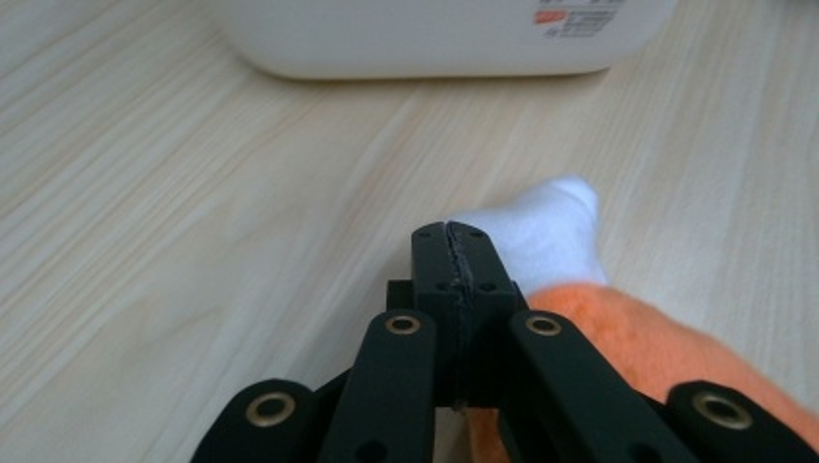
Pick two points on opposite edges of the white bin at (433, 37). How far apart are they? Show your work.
Actual size: about 14.6 cm
Opposite edges: (230, 39), (648, 39)
Size in pixels = 648 - 230 = 418 px
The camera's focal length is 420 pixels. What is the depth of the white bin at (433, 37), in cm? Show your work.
Distance = focal length * actual size / size in pixels = 420 * 14.6 / 418 = 14.7 cm
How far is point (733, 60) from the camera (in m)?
0.176
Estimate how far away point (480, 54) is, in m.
0.147
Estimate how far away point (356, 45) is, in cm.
14.1
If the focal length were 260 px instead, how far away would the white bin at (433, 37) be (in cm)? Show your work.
Distance = focal length * actual size / size in pixels = 260 * 14.6 / 418 = 9.1 cm
